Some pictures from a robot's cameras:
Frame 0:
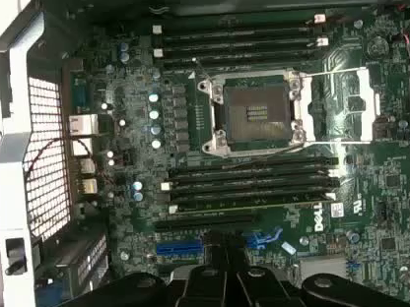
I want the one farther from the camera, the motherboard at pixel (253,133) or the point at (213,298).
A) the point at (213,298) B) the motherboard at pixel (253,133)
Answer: B)
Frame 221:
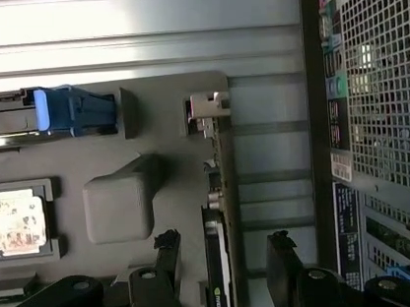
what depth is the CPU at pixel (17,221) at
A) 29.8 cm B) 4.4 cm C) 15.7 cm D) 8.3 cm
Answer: A)
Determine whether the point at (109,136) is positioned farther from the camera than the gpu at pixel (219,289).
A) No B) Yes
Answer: B)
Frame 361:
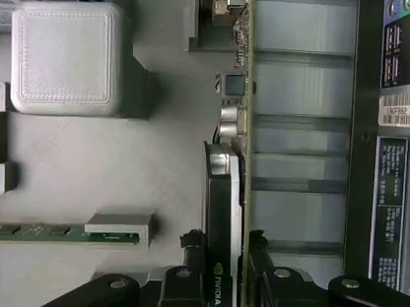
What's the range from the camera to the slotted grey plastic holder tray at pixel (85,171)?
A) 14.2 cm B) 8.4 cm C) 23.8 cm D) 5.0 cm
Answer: C)
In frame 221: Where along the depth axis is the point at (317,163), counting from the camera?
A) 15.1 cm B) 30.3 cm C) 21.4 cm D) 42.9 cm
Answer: B)
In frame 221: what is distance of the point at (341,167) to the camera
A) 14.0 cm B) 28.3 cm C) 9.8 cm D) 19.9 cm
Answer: B)
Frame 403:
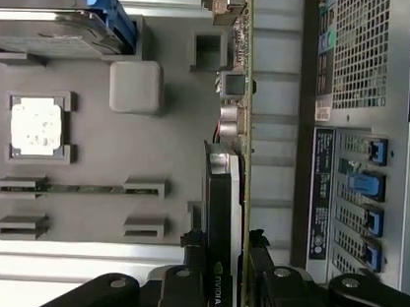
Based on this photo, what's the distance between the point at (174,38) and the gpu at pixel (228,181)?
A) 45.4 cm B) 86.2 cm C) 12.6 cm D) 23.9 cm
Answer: D)
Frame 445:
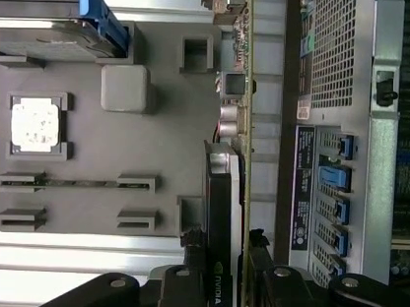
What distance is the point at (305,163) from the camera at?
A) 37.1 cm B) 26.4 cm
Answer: A)
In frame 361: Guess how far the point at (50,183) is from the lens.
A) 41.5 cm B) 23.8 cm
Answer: B)
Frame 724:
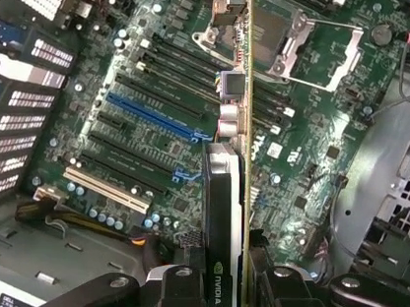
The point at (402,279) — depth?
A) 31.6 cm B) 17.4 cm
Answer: A)
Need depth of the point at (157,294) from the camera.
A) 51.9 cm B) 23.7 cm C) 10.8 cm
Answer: C)
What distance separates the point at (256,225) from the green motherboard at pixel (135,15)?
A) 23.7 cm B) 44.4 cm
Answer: A)
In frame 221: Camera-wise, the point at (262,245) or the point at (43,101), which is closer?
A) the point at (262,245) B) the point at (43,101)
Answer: B)
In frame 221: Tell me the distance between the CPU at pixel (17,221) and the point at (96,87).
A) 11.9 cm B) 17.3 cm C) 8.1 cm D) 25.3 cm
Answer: A)
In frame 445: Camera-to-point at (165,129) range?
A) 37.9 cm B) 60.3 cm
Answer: A)
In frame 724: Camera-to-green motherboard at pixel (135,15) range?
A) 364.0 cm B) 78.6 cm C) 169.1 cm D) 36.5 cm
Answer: D)
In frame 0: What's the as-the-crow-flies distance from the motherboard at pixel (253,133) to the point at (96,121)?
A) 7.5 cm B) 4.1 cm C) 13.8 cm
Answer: C)
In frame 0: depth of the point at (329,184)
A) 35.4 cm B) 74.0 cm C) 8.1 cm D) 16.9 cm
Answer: A)
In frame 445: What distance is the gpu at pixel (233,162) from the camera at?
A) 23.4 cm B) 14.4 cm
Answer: B)
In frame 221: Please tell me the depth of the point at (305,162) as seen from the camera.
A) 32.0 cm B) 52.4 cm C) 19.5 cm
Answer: A)
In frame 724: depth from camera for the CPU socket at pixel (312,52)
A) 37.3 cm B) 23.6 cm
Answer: A)
